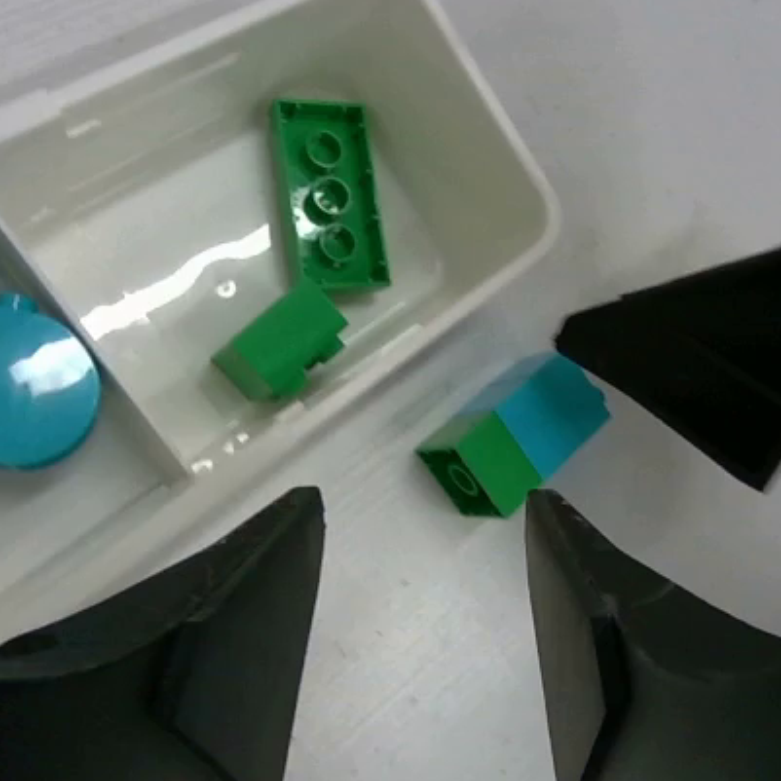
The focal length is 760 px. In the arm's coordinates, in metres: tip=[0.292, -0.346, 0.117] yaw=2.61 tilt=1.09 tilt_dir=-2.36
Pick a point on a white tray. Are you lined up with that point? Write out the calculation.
White tray: pixel (106, 195)
Spot straight below the gripper: (296, 514)
Offset right in the picture ≈ -0.063 m
Offset up in the picture ≈ 0.094 m
Picture right, in the arm's axes = (cos(yaw), sin(yaw)) = (cos(2.61), sin(2.61)) = (-0.862, 0.507)
Picture up, in the arm's axes = (-sin(yaw), cos(yaw)) = (-0.507, -0.862)
Move = offset right × picture right + offset up × picture up = -0.063 × (-0.862, 0.507) + 0.094 × (-0.507, -0.862) = (0.007, -0.113) m
Goal = tip + move = (0.292, -0.346) + (0.007, -0.113) = (0.299, -0.459) m
Length of the move = √(0.007² + (-0.113)²) = 0.113 m
Lined up (within 0.02 m)? 0.113 ≥ 0.02, so no
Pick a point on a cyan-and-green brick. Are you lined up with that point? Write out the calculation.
Cyan-and-green brick: pixel (513, 435)
Spot straight below the gripper: (296, 514)
Offset right in the picture ≈ 0.065 m
Offset up in the picture ≈ 0.025 m
Picture right, in the arm's axes = (cos(yaw), sin(yaw)) = (cos(2.61), sin(2.61)) = (-0.862, 0.507)
Picture up, in the arm's axes = (-sin(yaw), cos(yaw)) = (-0.507, -0.862)
Move = offset right × picture right + offset up × picture up = 0.065 × (-0.862, 0.507) + 0.025 × (-0.507, -0.862) = (-0.069, 0.011) m
Goal = tip + move = (0.292, -0.346) + (-0.069, 0.011) = (0.223, -0.335) m
Length of the move = √((-0.069)² + 0.011²) = 0.070 m
Lined up (within 0.02 m)? 0.070 ≥ 0.02, so no
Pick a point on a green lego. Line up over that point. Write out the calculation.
Green lego: pixel (324, 156)
Spot straight below the gripper: (296, 514)
Offset right in the picture ≈ 0.003 m
Offset up in the picture ≈ 0.120 m
Picture right, in the arm's axes = (cos(yaw), sin(yaw)) = (cos(2.61), sin(2.61)) = (-0.862, 0.507)
Picture up, in the arm's axes = (-sin(yaw), cos(yaw)) = (-0.507, -0.862)
Move = offset right × picture right + offset up × picture up = 0.003 × (-0.862, 0.507) + 0.120 × (-0.507, -0.862) = (-0.063, -0.102) m
Goal = tip + move = (0.292, -0.346) + (-0.063, -0.102) = (0.229, -0.448) m
Length of the move = √((-0.063)² + (-0.102)²) = 0.120 m
Already lined up (within 0.02 m)? 0.120 ≥ 0.02, so no
